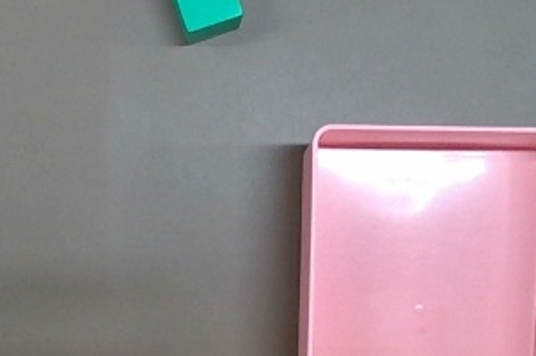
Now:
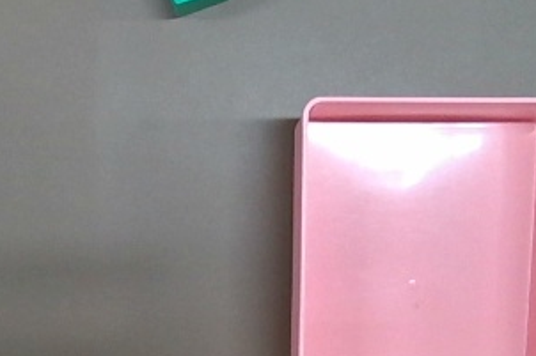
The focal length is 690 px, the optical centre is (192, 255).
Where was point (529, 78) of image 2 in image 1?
[535, 108]
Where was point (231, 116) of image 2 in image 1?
[241, 141]
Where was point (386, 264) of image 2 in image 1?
[392, 289]
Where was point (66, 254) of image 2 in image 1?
[75, 275]
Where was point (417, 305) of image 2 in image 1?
[424, 330]
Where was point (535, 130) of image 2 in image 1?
out of view
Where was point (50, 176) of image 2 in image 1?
[61, 198]
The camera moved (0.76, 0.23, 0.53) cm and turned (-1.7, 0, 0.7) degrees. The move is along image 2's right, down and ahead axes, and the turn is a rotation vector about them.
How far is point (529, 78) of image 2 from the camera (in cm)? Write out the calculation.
Same point in image 1: (535, 108)
Lens distortion: small
Corrected for the turn = (535, 108) rotated by (1.7, 0, -0.7) degrees = (535, 82)
Shift in x = 535 − 529 = 6 px, too small to triangulate
Depth by eye ≈ 60.8 cm
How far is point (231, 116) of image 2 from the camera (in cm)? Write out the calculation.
Same point in image 1: (241, 141)
Lens distortion: small
Corrected for the turn = (241, 141) rotated by (1.7, 0, -0.7) degrees = (240, 119)
Shift in x = 240 − 231 = 9 px, too small to triangulate
Depth by eye ≈ 61.4 cm
